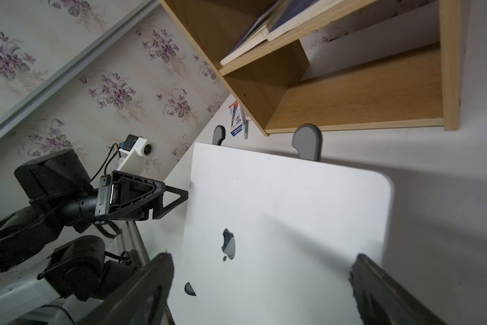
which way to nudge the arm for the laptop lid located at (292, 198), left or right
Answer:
Right
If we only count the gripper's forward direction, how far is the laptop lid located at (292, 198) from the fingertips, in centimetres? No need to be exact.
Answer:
Approx. 6 centimetres
